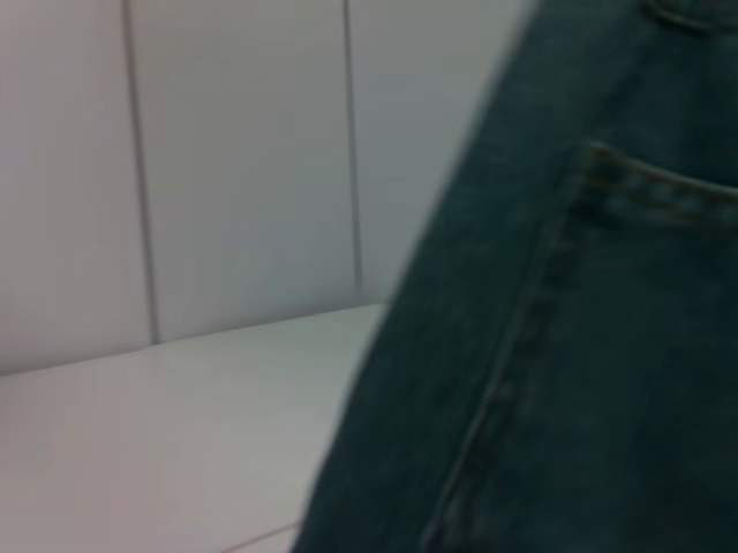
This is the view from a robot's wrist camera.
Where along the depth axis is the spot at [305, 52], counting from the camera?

Estimated at 107.8 cm.

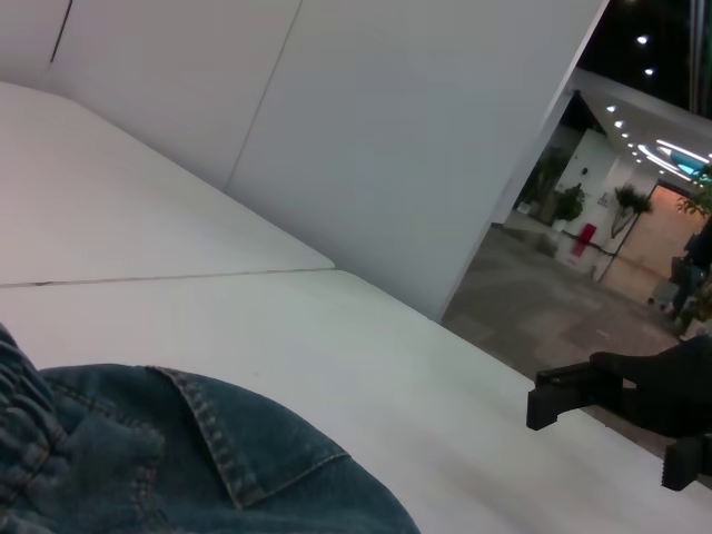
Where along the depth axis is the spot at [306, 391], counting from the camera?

Estimated at 51.1 cm.

